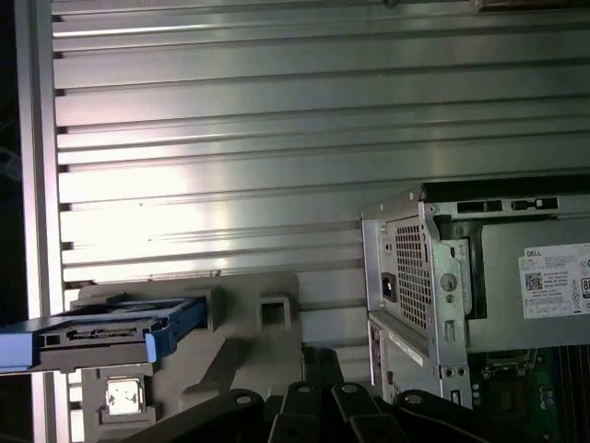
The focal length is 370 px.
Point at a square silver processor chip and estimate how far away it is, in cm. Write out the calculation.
Pixel: (123, 391)
Endpoints: (106, 396), (142, 396)
Span in pixels = 142 - 106 = 36 px
Physical span ~ 3.4 cm
Depth = focal length * physical span / span in pixels = 370 * 3.4 / 36 = 34.9 cm
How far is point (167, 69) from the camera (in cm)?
38.0
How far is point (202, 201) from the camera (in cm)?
37.4
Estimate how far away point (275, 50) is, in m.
0.384
